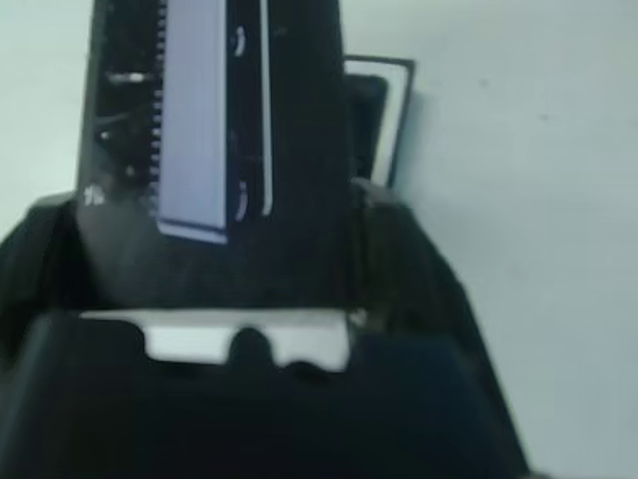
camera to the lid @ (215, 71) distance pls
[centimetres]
10.2 cm.
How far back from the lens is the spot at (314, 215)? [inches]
3.9 in.
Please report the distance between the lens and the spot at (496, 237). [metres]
0.236 m.
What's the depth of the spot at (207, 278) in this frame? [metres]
0.092 m.
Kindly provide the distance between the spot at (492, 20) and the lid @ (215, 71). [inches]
8.3 in.
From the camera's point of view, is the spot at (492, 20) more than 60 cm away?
Nope.
